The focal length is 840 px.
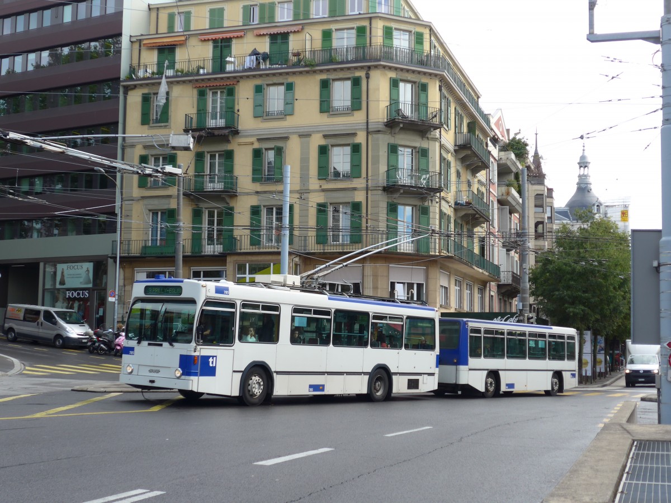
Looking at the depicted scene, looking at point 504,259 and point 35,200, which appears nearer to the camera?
point 35,200

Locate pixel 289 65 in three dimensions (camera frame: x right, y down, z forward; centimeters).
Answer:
(-244, -997, 4509)

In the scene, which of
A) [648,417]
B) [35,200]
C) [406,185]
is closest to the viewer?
[648,417]

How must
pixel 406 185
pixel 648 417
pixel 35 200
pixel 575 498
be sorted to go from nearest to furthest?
pixel 575 498 → pixel 648 417 → pixel 406 185 → pixel 35 200

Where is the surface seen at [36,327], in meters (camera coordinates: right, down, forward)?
(-15.89, 4.03, 44.69)

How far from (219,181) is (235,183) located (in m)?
0.95

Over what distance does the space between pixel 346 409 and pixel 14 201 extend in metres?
41.0

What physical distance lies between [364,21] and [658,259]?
116 ft

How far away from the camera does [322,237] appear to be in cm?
4353

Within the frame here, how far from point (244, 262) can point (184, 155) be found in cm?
762

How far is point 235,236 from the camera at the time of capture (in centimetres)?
4506

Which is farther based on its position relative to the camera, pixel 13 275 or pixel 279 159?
pixel 13 275

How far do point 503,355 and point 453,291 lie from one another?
19.7 metres

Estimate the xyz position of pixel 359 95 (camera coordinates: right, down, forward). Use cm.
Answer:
(125, -817, 4409)

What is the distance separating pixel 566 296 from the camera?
49312 millimetres

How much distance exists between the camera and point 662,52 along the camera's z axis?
478 inches

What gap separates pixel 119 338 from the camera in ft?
131

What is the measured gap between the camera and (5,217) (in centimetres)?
5378

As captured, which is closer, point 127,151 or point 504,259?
point 127,151

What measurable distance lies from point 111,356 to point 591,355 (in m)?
28.3

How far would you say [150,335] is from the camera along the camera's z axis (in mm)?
17562

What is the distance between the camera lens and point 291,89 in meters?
45.2

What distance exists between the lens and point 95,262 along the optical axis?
49.9m
